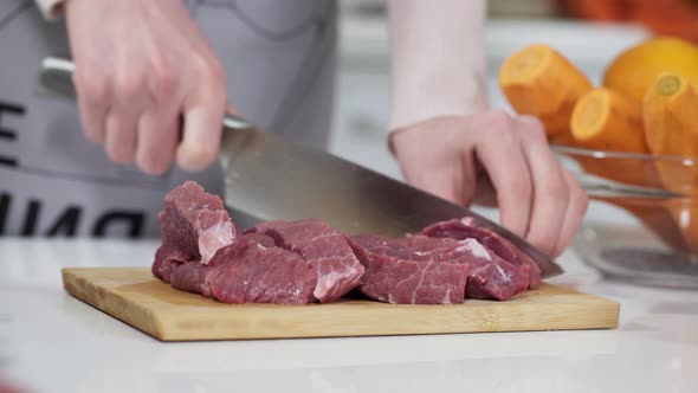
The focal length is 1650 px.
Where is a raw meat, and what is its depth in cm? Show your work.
Position in the image: (329, 259)
Edges: (159, 249), (538, 274)
Span in the image = √((538 − 159)² + (274 − 249)²) = 380 px
Real span ≈ 20.2 cm
Distance from the camera = focal length × real span / span in the image = 1650 × 20.2 / 380 = 87.7 cm
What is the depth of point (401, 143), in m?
1.120
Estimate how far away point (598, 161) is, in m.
1.007
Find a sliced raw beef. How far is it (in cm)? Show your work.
Position in the image: (250, 275)
Edges: (172, 274), (316, 275)
Span in the image = √((316 − 172)² + (275 − 274)²) = 144 px
Real span ≈ 7.5 cm
Distance from the camera = focal length × real span / span in the image = 1650 × 7.5 / 144 = 85.9 cm
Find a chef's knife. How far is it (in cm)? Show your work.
Position in the image: (316, 182)
Edges: (39, 79), (561, 271)
Span in the image = √((561 − 39)² + (271 − 79)²) = 556 px
Real span ≈ 34.2 cm
Distance from the camera = focal length × real span / span in the image = 1650 × 34.2 / 556 = 101.5 cm
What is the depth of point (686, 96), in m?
0.960
